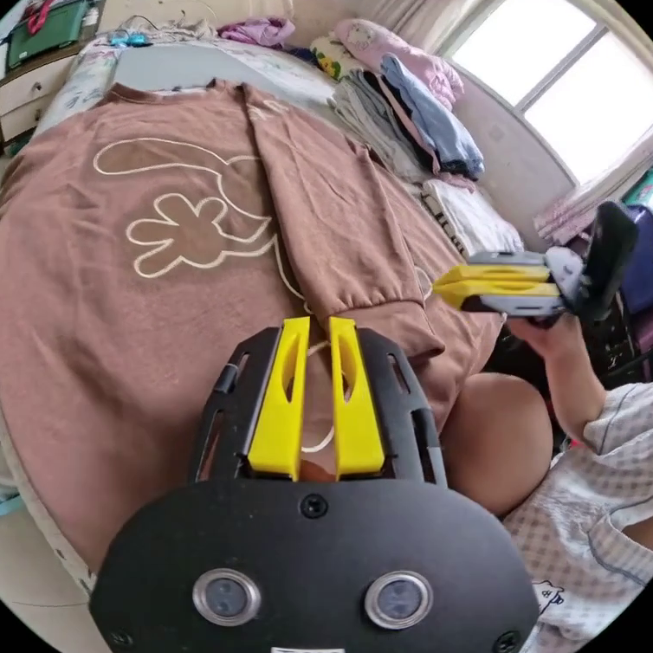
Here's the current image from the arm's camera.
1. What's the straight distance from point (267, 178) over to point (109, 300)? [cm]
Around 25.2cm.
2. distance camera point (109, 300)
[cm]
That's 14.7cm.
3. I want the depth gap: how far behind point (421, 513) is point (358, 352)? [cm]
About 5.4cm further away.
